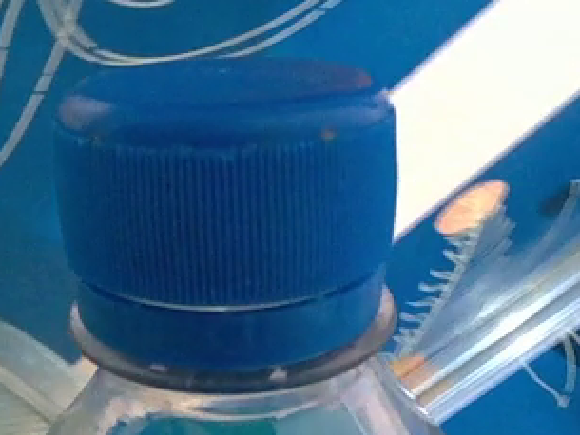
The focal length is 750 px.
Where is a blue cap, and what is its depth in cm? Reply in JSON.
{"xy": [225, 198], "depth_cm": 6.4}
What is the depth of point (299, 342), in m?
0.069
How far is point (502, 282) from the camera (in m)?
0.609
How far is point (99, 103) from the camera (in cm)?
6.8
